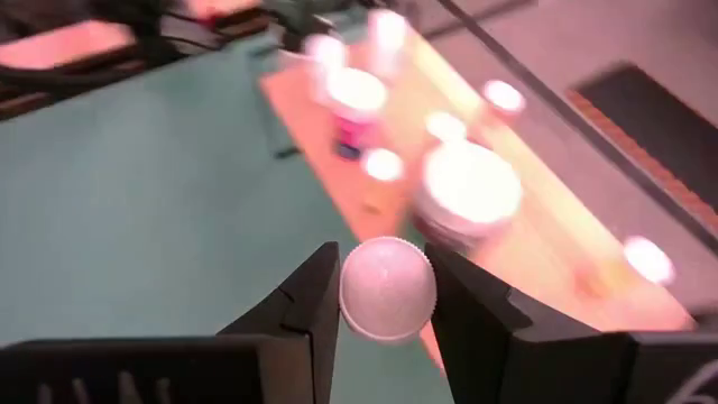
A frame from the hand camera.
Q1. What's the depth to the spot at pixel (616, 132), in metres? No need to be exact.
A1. 1.64 metres

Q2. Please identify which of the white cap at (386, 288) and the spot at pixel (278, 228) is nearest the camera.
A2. the white cap at (386, 288)

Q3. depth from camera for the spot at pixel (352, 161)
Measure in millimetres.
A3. 345 millimetres

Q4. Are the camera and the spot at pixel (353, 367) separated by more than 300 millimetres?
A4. yes

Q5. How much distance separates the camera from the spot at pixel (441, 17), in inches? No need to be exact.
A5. 79 inches

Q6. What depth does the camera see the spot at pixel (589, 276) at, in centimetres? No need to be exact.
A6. 30 centimetres

